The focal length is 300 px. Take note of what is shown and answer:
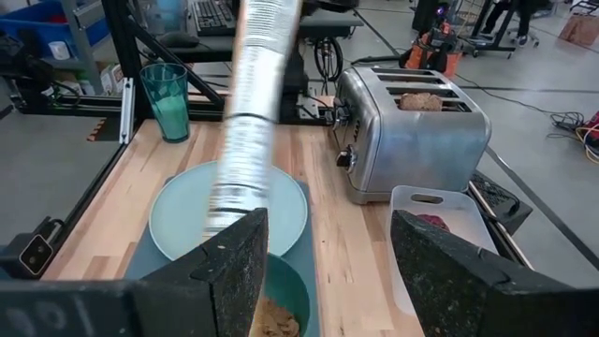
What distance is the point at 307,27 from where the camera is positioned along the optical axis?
1.170 meters

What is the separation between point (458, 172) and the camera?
22.24 inches

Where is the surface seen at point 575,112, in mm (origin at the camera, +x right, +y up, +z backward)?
(2953, 645, -3283)

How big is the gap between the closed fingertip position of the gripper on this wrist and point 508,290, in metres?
0.060

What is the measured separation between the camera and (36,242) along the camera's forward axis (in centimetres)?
42.0

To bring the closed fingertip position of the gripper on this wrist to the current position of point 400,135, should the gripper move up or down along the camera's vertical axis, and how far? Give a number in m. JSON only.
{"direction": "up", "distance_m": 0.080}

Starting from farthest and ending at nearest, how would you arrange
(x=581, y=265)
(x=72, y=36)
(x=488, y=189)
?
(x=72, y=36) → (x=581, y=265) → (x=488, y=189)

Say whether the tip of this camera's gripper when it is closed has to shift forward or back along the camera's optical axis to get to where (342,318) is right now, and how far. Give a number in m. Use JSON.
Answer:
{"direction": "forward", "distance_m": 0.313}

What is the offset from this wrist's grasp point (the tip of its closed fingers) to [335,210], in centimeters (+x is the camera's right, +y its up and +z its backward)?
(5.0, -5.5, -47.8)

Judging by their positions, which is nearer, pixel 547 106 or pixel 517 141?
pixel 517 141

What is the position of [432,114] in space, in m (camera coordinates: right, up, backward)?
(0.223, 0.099, -0.526)

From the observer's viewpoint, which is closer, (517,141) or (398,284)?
(398,284)

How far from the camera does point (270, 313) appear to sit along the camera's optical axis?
0.383 metres

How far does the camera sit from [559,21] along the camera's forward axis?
533.8cm

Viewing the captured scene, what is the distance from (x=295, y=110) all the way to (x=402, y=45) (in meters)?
4.270

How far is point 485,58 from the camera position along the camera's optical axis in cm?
452.0

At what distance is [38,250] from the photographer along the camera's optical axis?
0.424 meters

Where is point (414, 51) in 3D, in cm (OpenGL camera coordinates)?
(120.9, 133.1, -333.3)

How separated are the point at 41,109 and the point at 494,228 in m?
1.071

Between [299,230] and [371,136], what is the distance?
0.201m

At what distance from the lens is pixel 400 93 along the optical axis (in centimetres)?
58.1

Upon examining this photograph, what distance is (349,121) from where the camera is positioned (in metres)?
0.622

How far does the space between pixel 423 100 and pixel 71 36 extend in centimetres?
270.5

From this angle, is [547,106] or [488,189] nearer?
[488,189]

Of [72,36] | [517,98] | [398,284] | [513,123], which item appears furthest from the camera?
[517,98]

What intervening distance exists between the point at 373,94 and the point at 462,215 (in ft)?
0.881

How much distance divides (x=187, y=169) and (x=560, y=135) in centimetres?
362.9
